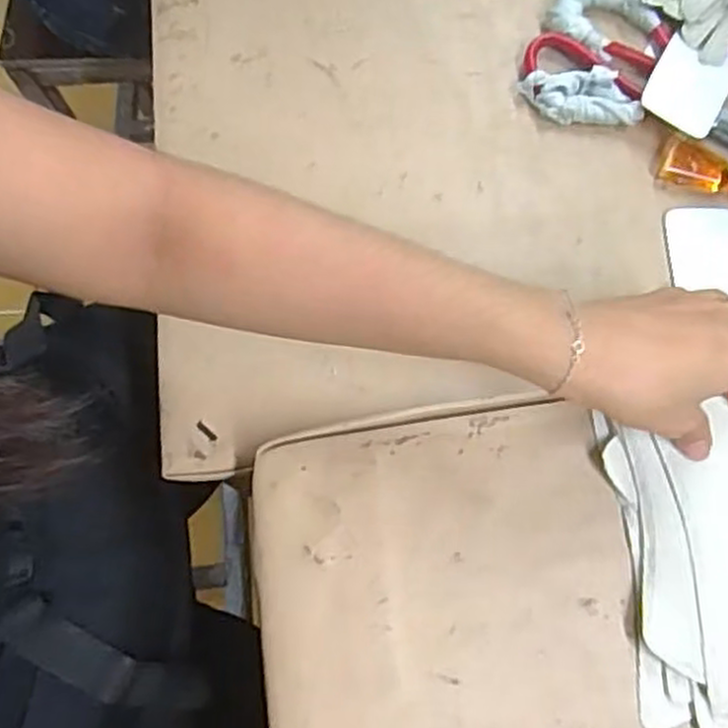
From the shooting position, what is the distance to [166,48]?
20.71 inches

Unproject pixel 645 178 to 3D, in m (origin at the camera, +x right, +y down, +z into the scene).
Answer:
(0.196, -0.129, 0.502)

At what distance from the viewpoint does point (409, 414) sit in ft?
1.444

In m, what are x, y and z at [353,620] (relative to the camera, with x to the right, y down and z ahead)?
(-0.005, 0.130, 0.407)

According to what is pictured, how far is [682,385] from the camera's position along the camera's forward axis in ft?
1.118

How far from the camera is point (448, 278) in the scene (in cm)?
33.6

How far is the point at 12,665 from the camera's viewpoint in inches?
14.85

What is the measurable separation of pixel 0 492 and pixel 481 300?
0.657 ft

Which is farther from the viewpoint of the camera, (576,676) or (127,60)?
(127,60)

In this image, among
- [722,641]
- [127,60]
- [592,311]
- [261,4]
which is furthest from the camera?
[127,60]

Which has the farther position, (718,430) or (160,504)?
(160,504)

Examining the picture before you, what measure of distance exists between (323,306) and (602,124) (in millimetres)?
285

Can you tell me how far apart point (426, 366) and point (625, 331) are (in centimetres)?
15.0

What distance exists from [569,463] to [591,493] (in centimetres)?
1.9

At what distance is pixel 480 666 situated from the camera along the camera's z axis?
404mm

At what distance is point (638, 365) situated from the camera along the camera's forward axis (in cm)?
33.0

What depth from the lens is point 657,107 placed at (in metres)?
0.492

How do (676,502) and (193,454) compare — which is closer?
(676,502)

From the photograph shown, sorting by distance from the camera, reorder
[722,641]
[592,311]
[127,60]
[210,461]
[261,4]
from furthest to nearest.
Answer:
[127,60] → [261,4] → [210,461] → [722,641] → [592,311]

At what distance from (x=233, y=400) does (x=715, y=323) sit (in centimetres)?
27.5

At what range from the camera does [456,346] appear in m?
0.341

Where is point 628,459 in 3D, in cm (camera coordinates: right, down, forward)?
(14.5, 5.0, 41.7)

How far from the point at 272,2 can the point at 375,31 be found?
8.3cm
